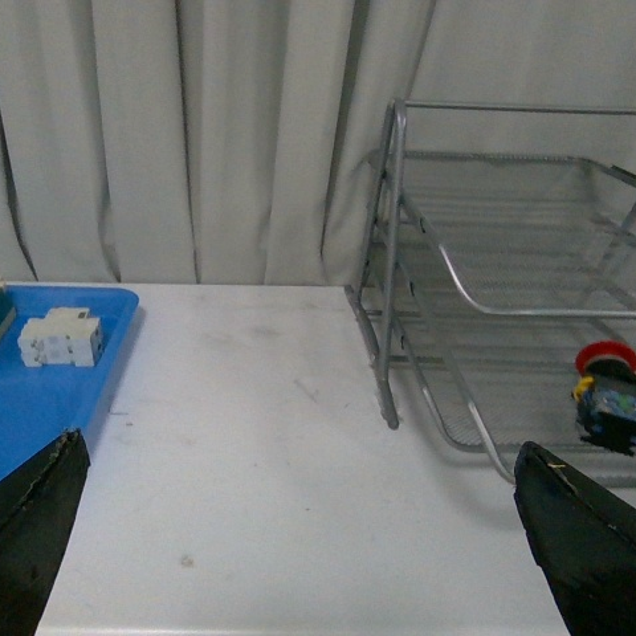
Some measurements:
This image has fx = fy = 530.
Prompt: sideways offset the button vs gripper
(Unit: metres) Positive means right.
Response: +0.267

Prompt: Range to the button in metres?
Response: 0.392

